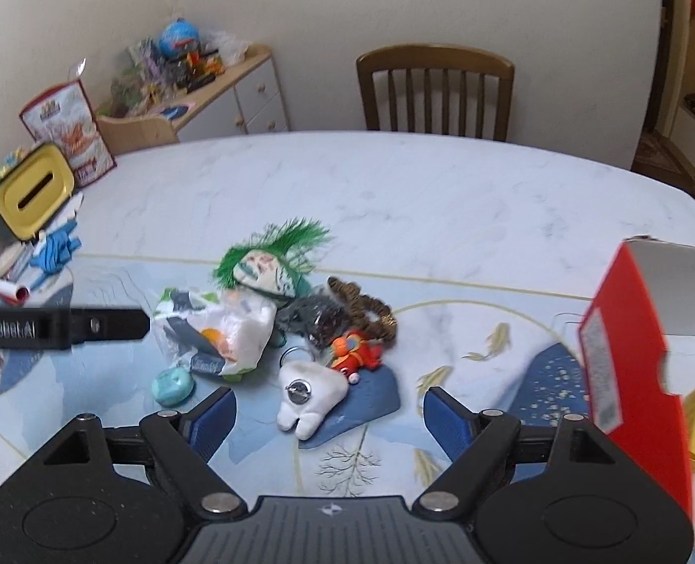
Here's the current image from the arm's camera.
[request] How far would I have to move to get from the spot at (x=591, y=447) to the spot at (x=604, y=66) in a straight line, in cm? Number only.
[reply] 129.4
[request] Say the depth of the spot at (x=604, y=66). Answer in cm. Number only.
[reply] 81.7
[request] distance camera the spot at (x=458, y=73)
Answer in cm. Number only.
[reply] 93.4
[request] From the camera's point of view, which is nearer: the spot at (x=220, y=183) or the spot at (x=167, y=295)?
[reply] spot at (x=167, y=295)
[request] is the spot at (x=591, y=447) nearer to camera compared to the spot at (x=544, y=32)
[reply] Yes.
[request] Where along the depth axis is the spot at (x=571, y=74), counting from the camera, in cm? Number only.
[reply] 88.3
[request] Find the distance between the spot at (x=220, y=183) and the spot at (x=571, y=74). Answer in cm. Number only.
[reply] 109.9
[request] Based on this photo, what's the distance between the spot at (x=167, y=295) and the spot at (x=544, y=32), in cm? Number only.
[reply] 119.4
